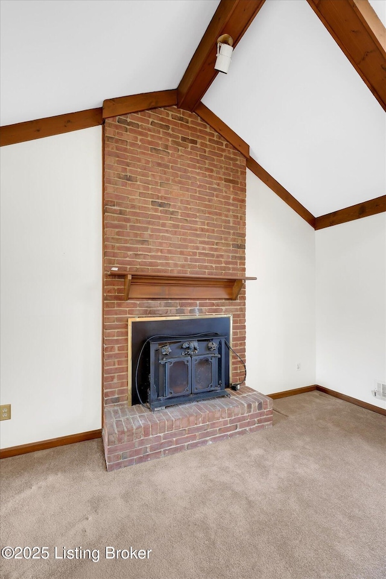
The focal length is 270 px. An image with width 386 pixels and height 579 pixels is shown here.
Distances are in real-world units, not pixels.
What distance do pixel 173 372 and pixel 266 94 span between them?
104 inches

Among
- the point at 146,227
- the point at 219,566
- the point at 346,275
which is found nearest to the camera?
the point at 219,566

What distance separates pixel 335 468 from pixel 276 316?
5.67ft

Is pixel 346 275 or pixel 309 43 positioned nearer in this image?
pixel 309 43

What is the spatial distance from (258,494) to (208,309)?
5.28 feet

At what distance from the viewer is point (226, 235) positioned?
303 cm

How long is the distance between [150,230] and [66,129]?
1092 mm

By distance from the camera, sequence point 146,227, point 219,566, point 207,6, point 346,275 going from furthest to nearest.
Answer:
point 346,275 > point 146,227 > point 207,6 > point 219,566

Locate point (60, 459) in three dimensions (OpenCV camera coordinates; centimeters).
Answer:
(-102, 131, 210)

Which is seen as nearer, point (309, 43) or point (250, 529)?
point (250, 529)

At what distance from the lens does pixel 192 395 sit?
2.51m

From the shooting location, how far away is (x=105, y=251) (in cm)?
243

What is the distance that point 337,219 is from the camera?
3.48 m

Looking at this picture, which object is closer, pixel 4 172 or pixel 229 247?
pixel 4 172

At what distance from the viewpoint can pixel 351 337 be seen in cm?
331

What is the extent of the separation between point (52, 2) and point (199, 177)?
1.71m

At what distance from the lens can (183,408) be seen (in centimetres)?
242

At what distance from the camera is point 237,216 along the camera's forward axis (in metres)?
3.12

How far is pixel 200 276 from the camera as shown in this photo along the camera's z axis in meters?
2.59

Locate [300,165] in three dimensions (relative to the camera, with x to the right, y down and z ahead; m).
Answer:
(1.20, -1.39, 3.06)

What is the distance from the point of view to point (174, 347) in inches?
97.7

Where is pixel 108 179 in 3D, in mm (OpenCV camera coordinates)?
(-758, -991, 2457)

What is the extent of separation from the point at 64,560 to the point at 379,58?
3.38m
